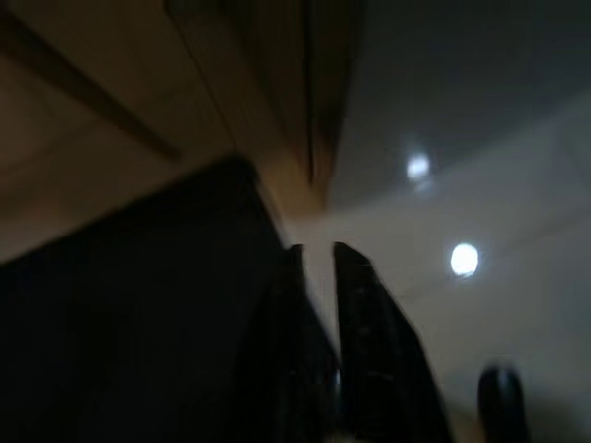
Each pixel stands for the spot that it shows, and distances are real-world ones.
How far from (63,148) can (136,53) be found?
27.6 centimetres

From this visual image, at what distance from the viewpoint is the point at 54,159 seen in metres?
0.85

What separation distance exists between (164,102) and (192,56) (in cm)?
12.7

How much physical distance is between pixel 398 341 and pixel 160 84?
90.5cm

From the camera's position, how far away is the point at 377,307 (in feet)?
0.25

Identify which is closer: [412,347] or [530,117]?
[412,347]

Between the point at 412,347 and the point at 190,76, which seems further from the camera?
the point at 190,76

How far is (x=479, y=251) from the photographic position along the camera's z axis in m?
0.72

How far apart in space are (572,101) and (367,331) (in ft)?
3.41

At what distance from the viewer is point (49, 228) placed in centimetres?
82.1

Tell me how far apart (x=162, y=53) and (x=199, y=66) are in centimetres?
10.1

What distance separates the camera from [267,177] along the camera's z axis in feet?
2.42

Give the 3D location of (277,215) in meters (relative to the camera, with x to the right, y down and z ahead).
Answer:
(-0.040, -0.011, 0.714)

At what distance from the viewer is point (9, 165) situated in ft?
2.81

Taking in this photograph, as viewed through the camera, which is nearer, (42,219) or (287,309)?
(287,309)

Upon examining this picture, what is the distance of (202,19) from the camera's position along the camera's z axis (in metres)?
0.88

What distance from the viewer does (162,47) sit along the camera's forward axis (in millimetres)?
866

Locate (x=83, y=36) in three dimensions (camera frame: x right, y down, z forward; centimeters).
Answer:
(-51.2, -44.0, 88.7)

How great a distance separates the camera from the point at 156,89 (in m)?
0.84

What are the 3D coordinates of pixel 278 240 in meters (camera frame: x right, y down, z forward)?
(-0.037, 0.036, 0.697)

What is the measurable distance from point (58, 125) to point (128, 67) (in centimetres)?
21.1
